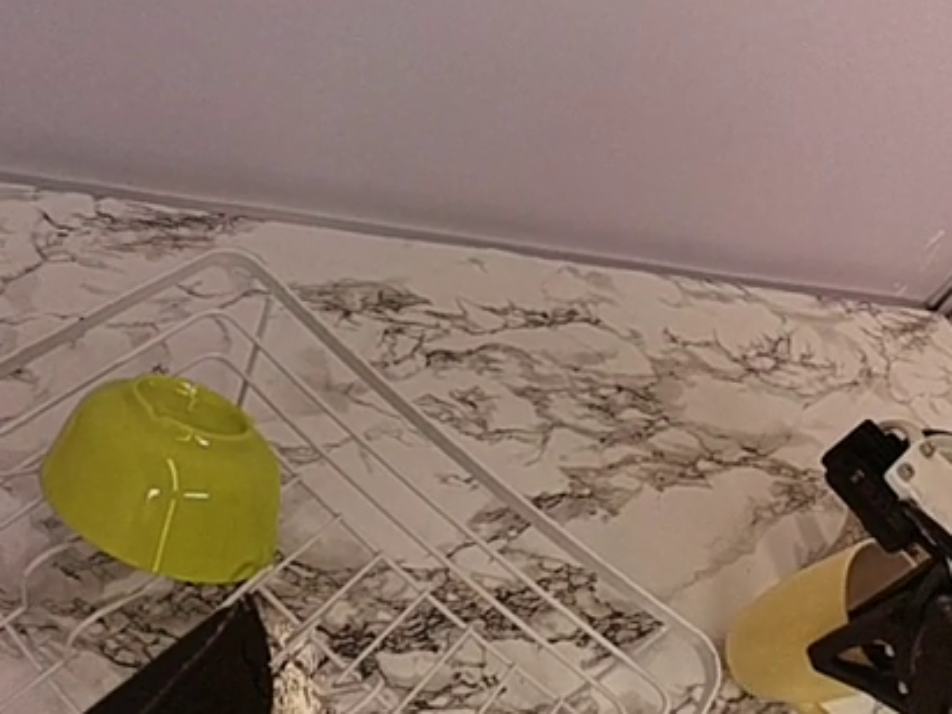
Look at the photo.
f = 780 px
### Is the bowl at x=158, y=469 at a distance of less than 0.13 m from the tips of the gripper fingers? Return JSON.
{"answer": false}

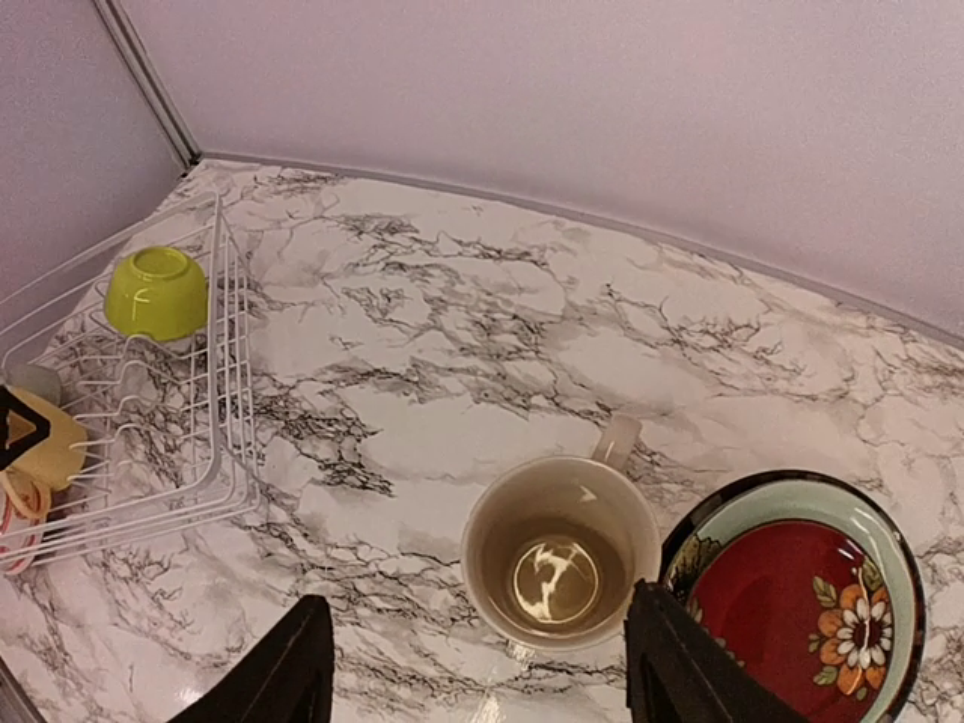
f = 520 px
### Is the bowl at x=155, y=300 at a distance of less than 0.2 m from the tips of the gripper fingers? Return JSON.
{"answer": false}

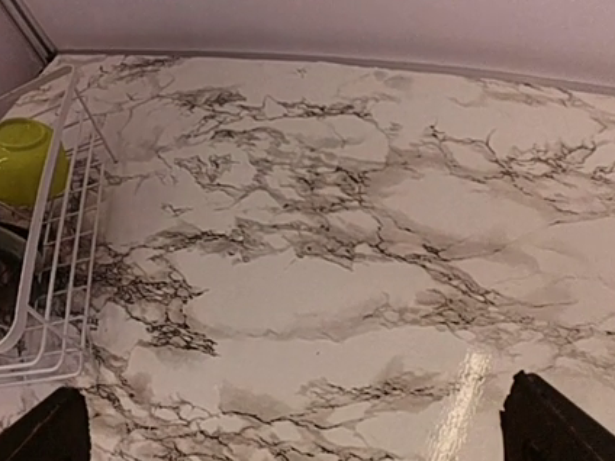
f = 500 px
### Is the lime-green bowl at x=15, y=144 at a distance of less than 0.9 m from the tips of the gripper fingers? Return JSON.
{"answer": true}

